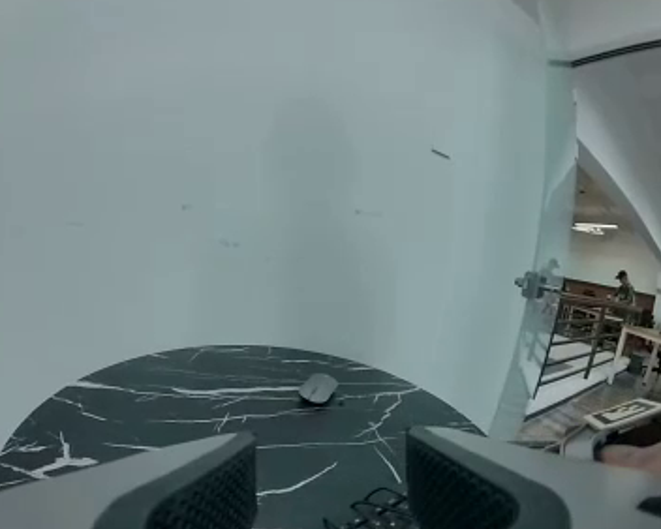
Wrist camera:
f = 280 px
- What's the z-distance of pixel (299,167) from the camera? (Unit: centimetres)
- 78.2 cm
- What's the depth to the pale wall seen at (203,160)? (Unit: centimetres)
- 68.4 cm
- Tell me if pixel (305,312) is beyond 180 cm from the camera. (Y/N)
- N
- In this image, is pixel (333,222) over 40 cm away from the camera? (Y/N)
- Y
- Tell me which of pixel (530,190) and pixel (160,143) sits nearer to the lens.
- Pixel (160,143)
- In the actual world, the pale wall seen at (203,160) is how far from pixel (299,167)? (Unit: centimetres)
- 25.7 cm
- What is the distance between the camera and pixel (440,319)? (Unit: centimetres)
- 102.8 cm
